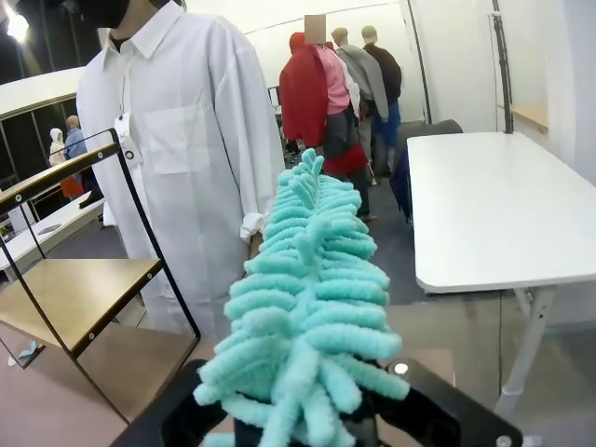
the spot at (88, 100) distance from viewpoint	0.617 m
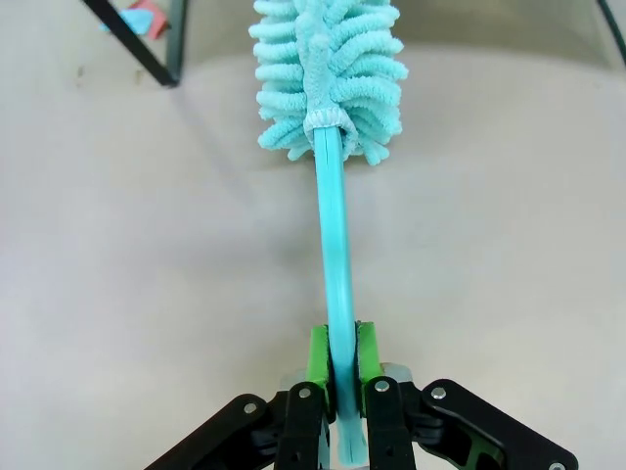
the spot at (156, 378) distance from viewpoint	0.203 m
